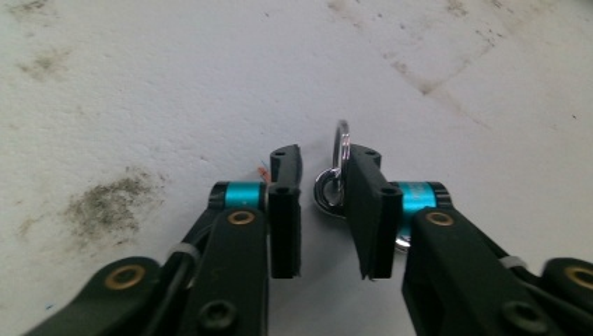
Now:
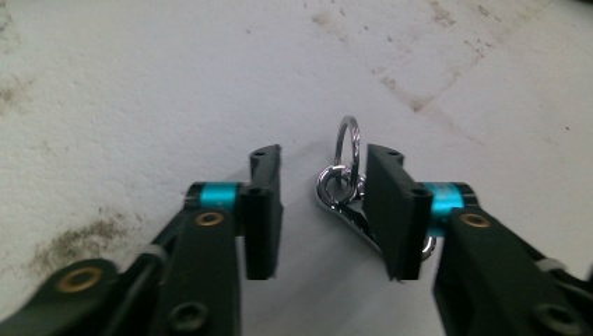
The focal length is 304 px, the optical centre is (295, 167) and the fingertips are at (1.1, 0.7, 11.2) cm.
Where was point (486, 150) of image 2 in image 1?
[491, 133]
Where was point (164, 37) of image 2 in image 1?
[188, 17]
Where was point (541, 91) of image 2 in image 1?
[550, 80]
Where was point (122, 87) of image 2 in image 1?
[149, 61]
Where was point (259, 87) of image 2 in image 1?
[276, 66]
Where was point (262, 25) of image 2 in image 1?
[280, 9]
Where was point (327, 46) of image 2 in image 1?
[342, 31]
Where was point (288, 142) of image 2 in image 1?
[303, 117]
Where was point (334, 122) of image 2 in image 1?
[346, 101]
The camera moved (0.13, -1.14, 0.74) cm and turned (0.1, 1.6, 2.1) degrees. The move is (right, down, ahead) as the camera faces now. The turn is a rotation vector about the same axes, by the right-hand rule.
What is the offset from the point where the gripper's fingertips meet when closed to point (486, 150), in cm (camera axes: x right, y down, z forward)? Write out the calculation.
Same point in image 1: (491, 133)
Lens distortion: small
Corrected for the turn = (491, 133) rotated by (-0.1, -1.6, -2.1) degrees = (478, 127)
Disparity in y = 127 − 150 = -23 px
Pixels from centre = 127 − 167 = -40 px
Depth = (focal length × move down − pixels from centre × move ahead) ÷ disparity = (304 × (-1.14) − (-40) × 0.74) ÷ (-23) = (-346.56 − (-29.6)) ÷ (-23) = -316.96 ÷ (-23) = 13.8 cm
Right of the camera = (x − centre x) × depth ÷ focal length = (486 − 295) × 13.8 ÷ 304 = 8.7 cm
Down from the camera = (y − centre y) × depth ÷ focal length = (150 − 167) × 13.8 ÷ 304 = -0.8 cm
Offset = (right, down, depth) − fingertips = (8.7, -0.8, 13.8) − (1.1, 0.7, 11.2) = (7.6, -1.5, 2.6) cm
Is that point where the fingertips would close? no
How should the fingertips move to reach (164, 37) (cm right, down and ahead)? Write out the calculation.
Same point in image 1: (188, 17)
Lens distortion: small
Corrected for the turn = (188, 17) rotated by (-0.1, -1.6, -2.1) degrees = (173, 20)
Disparity in y = 20 − 37 = -17 px
Pixels from centre = 20 − 167 = -147 px
Depth = (focal length × move down − pixels from centre × move ahead) ÷ disparity = (304 × (-1.14) − (-147) × 0.74) ÷ (-17) = (-346.56 − (-108.78)) ÷ (-17) = -237.78 ÷ (-17) = 14.0 cm
Right of the camera = (x − centre x) × depth ÷ focal length = (164 − 295) × 14.0 ÷ 304 = -6.0 cm
Down from the camera = (y − centre y) × depth ÷ focal length = (37 − 167) × 14.0 ÷ 304 = -6.0 cm
Offset = (right, down, depth) − fingertips = (-6.0, -6.0, 14.0) − (1.1, 0.7, 11.2) = (-7.1, -6.7, 2.8) cm
Is that point where the fingertips would close? no
